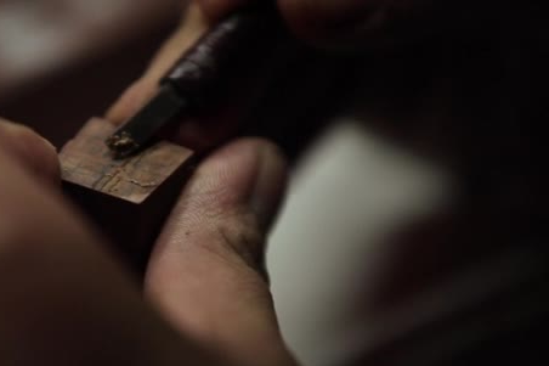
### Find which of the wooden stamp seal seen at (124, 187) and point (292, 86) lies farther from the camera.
point (292, 86)

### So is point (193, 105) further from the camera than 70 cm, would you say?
No

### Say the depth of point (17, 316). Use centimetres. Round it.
19

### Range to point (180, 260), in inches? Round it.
10

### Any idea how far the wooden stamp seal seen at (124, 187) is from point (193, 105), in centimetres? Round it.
4

